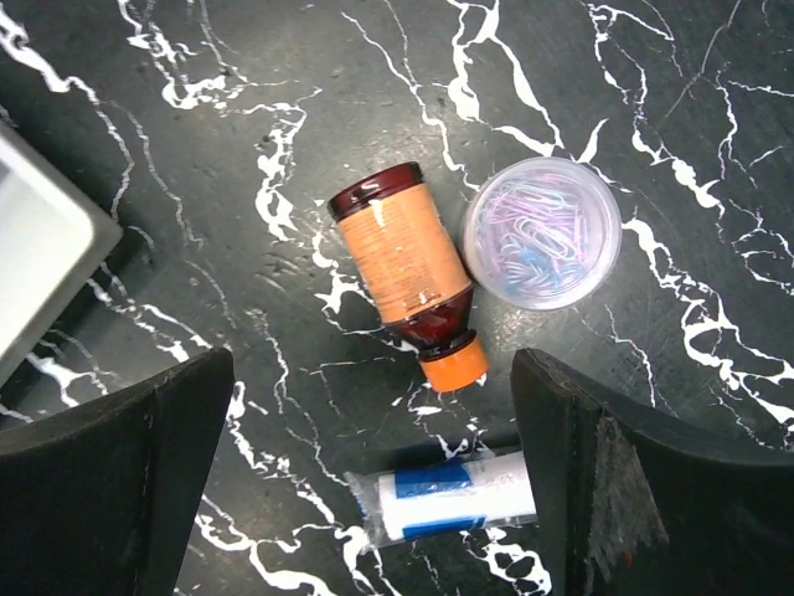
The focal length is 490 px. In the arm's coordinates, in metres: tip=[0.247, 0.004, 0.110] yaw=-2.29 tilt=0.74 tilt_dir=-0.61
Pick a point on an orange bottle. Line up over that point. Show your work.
Orange bottle: at (403, 253)
Where the gripper would land: (389, 322)
Error right in the image ≈ 0.007 m
Error up in the image ≈ 0.029 m
Image right, in the arm's axes = (cos(yaw), sin(yaw)) = (cos(-2.29), sin(-2.29)) = (-0.659, -0.752)
Image up, in the arm's axes = (-sin(yaw), cos(yaw)) = (0.752, -0.659)
Move = error right · image right + error up · image up = 0.007 · (-0.659, -0.752) + 0.029 · (0.752, -0.659) = (0.017, -0.024) m
Goal = tip + move = (0.247, 0.004) + (0.017, -0.024) = (0.264, -0.020) m
Length of the move = √(0.017² + (-0.024)²) = 0.029 m
Lined up before the move (within 0.02 m)? 0.029 ≥ 0.02, so no
